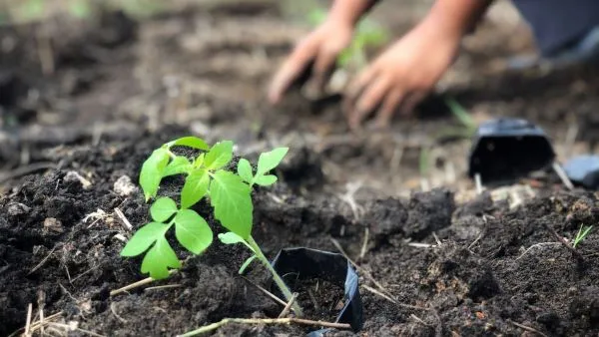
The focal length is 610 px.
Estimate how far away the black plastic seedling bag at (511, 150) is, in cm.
60.5
